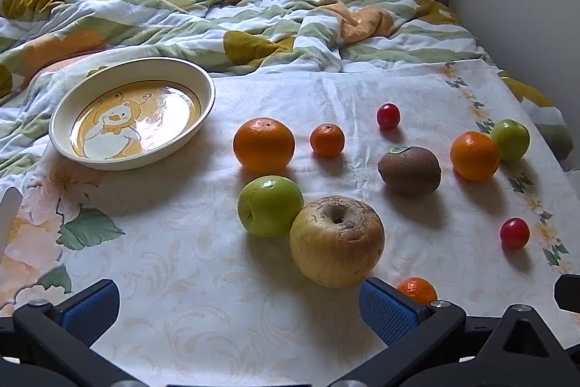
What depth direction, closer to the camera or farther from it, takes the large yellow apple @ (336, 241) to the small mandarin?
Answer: farther
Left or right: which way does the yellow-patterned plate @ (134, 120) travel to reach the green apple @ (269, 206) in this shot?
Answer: right
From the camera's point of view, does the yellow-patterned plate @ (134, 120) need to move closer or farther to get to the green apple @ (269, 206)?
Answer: closer
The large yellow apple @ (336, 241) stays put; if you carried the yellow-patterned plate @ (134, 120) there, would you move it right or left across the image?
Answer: right
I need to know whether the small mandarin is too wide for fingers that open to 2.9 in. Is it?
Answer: no
